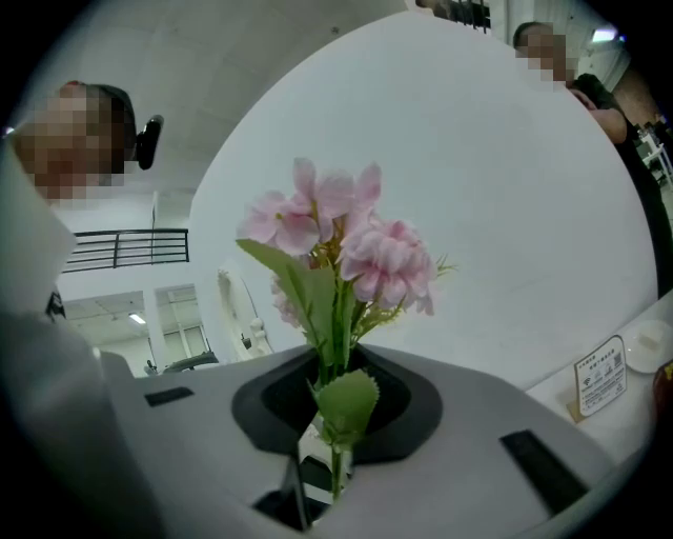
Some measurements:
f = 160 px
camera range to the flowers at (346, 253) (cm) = 8.8
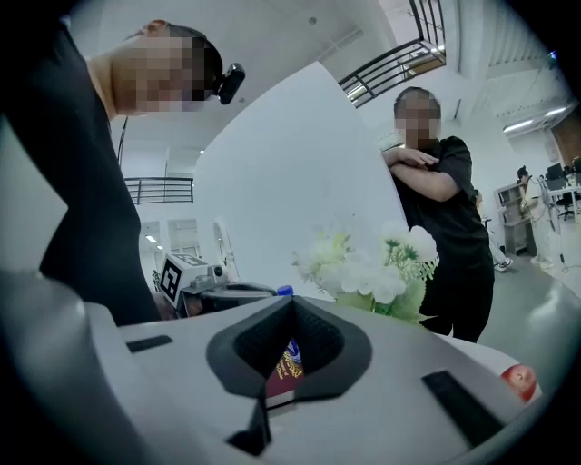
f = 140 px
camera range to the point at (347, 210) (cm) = 48.6
